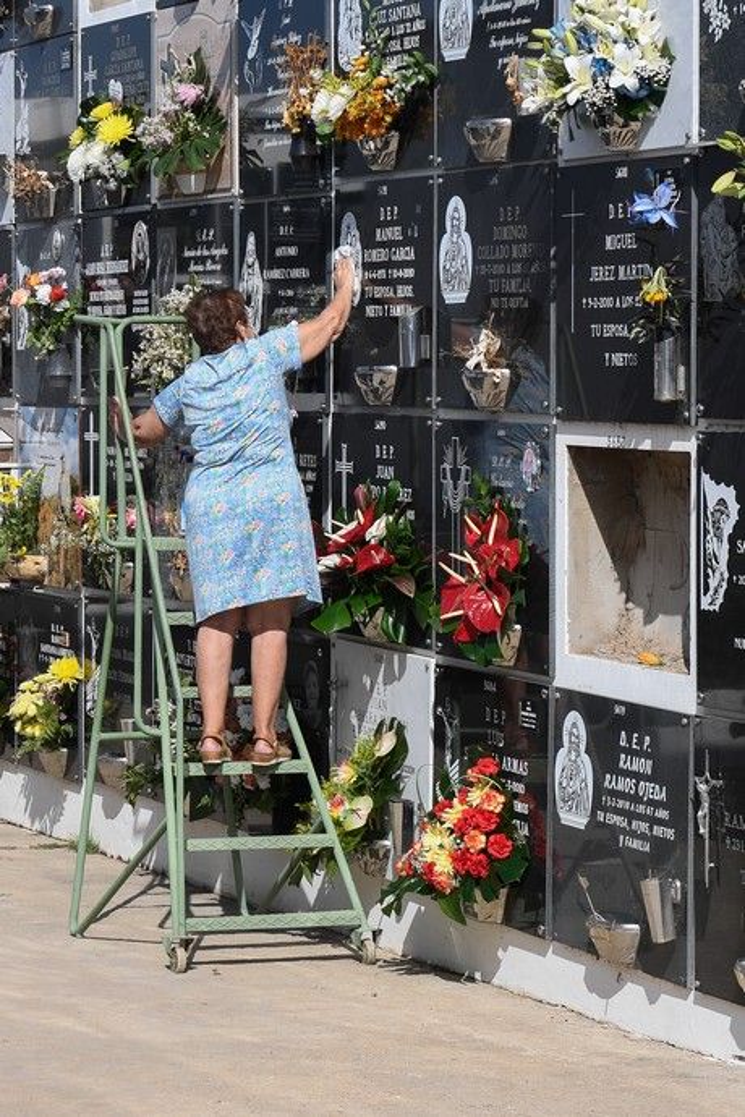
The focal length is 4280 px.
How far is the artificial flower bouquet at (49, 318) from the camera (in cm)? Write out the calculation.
Endpoints: (29, 273), (56, 351)
True span ≈ 30.7 cm
Span in the image = √((56 − 29)² + (351 − 273)²) = 83 px
Distance = focal length × true span ÷ span in the image = 4280 × 30.7 ÷ 83 = 1583.1 cm
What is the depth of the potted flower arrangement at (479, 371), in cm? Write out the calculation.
Endpoints: (475, 330), (498, 412)
True span ≈ 23.0 cm
Span in the image = √((498 − 475)² + (412 − 330)²) = 85 px
Distance = focal length × true span ÷ span in the image = 4280 × 23.0 ÷ 85 = 1158.1 cm
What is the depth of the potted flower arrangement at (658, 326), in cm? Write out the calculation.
Endpoints: (653, 268), (664, 404)
True span ≈ 32.9 cm
Span in the image = √((664 − 653)² + (404 − 268)²) = 136 px
Distance = focal length × true span ÷ span in the image = 4280 × 32.9 ÷ 136 = 1035.4 cm
